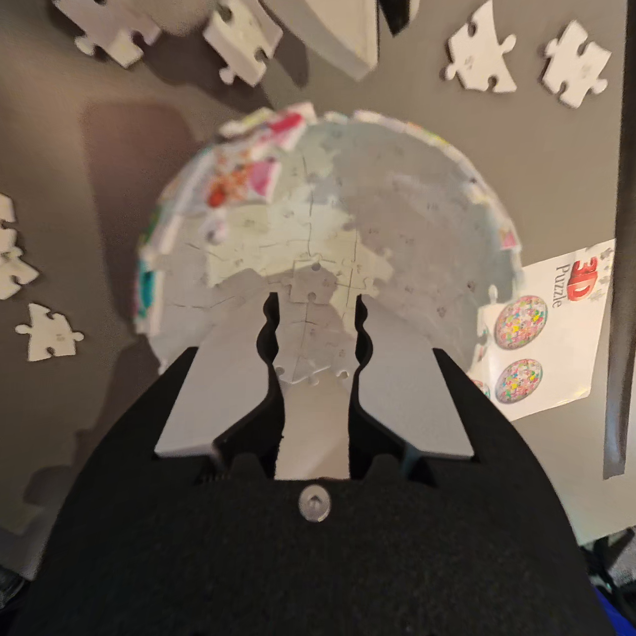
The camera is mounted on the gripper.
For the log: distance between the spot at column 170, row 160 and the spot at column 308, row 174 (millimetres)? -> 98 mm
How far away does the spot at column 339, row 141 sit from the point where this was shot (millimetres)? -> 77 mm
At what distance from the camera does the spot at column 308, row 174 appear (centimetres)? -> 9.0 cm
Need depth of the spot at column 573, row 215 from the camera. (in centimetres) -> 17.9 cm
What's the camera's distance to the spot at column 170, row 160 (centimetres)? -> 14.1 cm
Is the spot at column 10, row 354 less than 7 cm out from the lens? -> no
